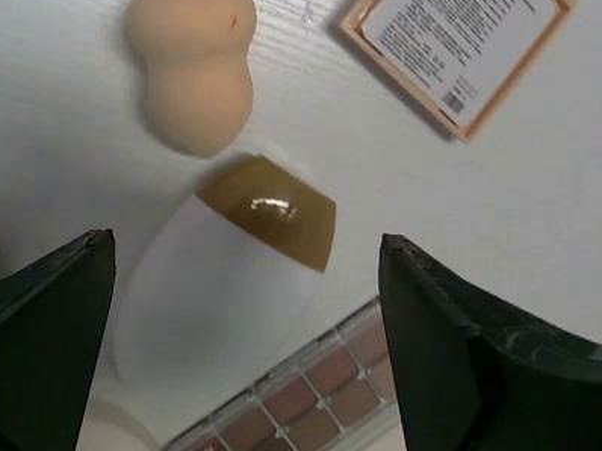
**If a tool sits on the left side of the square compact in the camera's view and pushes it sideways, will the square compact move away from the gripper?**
yes

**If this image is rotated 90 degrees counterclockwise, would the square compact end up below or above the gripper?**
above

